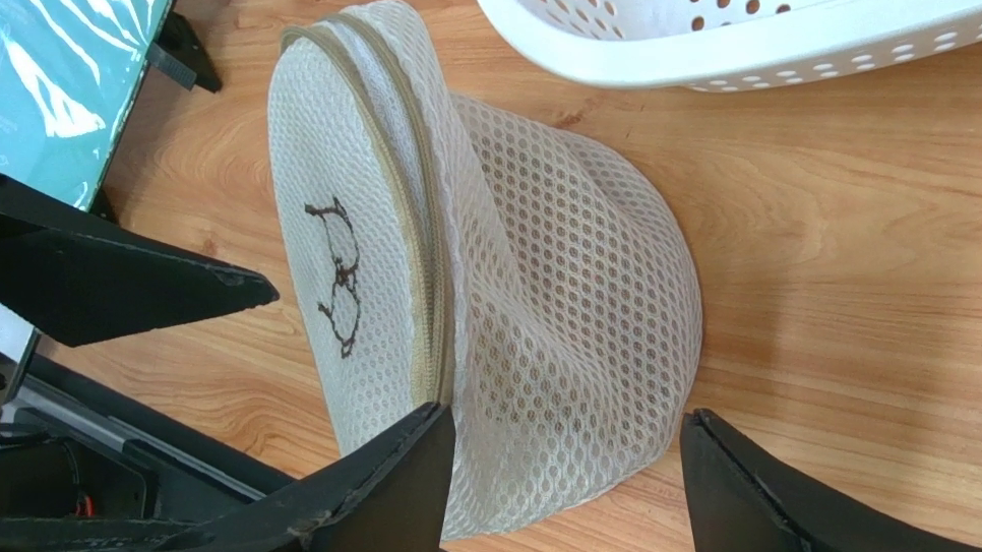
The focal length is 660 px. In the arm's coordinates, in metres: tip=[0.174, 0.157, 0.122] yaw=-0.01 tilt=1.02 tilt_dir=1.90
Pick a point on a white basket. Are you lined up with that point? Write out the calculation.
White basket: pixel (730, 36)
Spot straight below the gripper: (669, 404)
Error right in the image ≈ 0.033 m
Error up in the image ≈ 0.092 m
Image right, in the arm's axes = (cos(yaw), sin(yaw)) = (cos(-0.01), sin(-0.01)) = (1.000, -0.010)
Image up, in the arm's axes = (-sin(yaw), cos(yaw)) = (0.010, 1.000)
Move = error right × image right + error up × image up = 0.033 × (1.000, -0.010) + 0.092 × (0.010, 1.000) = (0.034, 0.092) m
New position = tip + move = (0.174, 0.157) + (0.034, 0.092) = (0.208, 0.249) m
Length of the move = √(0.034² + 0.092²) = 0.098 m
Lined up (within 0.02 m)? 0.098 ≥ 0.02, so no
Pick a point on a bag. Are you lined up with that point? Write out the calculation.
Bag: pixel (495, 271)
Spot straight below the gripper: (669, 404)
Error right in the image ≈ -0.024 m
Error up in the image ≈ 0.036 m
Image right, in the arm's axes = (cos(yaw), sin(yaw)) = (cos(-0.01), sin(-0.01)) = (1.000, -0.010)
Image up, in the arm's axes = (-sin(yaw), cos(yaw)) = (0.010, 1.000)
Move = error right × image right + error up × image up = -0.024 × (1.000, -0.010) + 0.036 × (0.010, 1.000) = (-0.024, 0.036) m
New position = tip + move = (0.174, 0.157) + (-0.024, 0.036) = (0.150, 0.193) m
Length of the move = √((-0.024)² + 0.036²) = 0.043 m
Lined up (within 0.02 m)? 0.043 ≥ 0.02, so no
